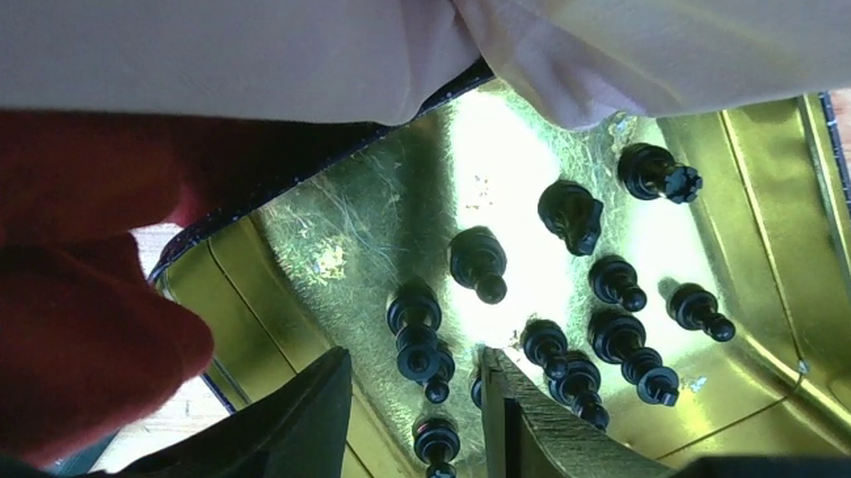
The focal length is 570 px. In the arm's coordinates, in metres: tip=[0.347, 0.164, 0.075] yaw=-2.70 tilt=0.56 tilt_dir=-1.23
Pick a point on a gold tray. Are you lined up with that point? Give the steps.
Gold tray: pixel (793, 237)
Going straight down, the gripper lands at: (412, 305)
Gap right in the image ~ 0.122 m
Gap up in the image ~ 0.024 m
Image right, in the arm's axes = (cos(yaw), sin(yaw)) = (cos(-2.70), sin(-2.70)) = (-0.904, -0.427)
Image up, in the arm's axes = (-sin(yaw), cos(yaw)) = (0.427, -0.904)
Move = gap right * image right + gap up * image up = 0.122 * (-0.904, -0.427) + 0.024 * (0.427, -0.904) = (-0.100, -0.074) m
Target = tip + move = (0.347, 0.164) + (-0.100, -0.074) = (0.247, 0.090) m
Distance to move = sqrt((-0.100)**2 + (-0.074)**2) = 0.124 m
Lined up (within 0.02 m)? 0.124 >= 0.02, so no
